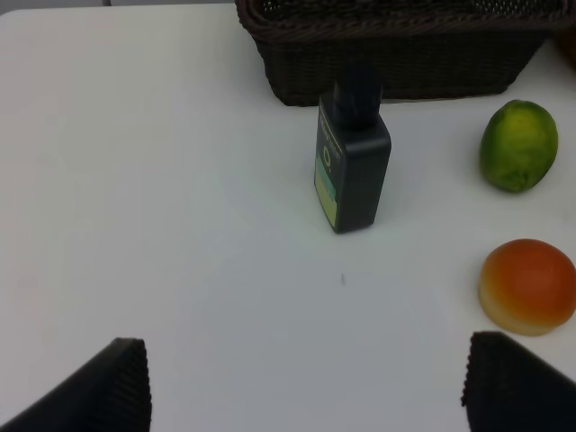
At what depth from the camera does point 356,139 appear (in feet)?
1.152

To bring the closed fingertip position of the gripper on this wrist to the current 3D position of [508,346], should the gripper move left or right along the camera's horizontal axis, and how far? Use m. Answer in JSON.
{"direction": "right", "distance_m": 0.039}

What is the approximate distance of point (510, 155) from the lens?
0.429 metres

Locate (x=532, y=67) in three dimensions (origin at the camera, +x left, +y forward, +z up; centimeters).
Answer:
(-24.6, 56.6, 15.6)

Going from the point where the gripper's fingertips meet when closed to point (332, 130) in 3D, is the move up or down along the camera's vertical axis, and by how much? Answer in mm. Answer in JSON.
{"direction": "up", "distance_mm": 90}

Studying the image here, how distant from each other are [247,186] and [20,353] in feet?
0.685

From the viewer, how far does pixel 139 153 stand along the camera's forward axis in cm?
48.5

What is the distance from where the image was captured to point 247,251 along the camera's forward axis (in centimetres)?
42.5

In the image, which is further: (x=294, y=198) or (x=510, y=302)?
(x=294, y=198)

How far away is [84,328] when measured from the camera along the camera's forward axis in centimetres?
38.4

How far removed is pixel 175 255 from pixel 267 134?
149 mm

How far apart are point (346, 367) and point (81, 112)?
0.340 m

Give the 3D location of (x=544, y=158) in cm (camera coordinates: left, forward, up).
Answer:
(-19.6, 43.0, 4.7)

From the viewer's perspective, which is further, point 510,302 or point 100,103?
point 100,103

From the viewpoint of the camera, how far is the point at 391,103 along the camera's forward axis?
531 mm

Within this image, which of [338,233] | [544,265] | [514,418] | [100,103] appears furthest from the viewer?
[100,103]

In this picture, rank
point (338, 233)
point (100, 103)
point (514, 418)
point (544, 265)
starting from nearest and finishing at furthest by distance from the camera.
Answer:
point (514, 418), point (544, 265), point (338, 233), point (100, 103)

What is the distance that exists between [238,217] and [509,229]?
0.219m

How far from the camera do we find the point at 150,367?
36.8cm

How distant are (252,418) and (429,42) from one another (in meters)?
0.328

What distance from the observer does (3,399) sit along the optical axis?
1.158ft

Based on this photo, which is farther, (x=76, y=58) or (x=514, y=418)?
(x=76, y=58)

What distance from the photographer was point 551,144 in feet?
1.403

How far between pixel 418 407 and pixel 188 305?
17.3 cm

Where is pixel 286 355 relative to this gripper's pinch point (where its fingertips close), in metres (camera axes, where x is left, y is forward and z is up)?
(0.008, 0.251, -0.064)

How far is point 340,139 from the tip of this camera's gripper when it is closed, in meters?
0.247

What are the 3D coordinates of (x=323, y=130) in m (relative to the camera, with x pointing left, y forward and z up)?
(-0.022, 0.384, 0.062)
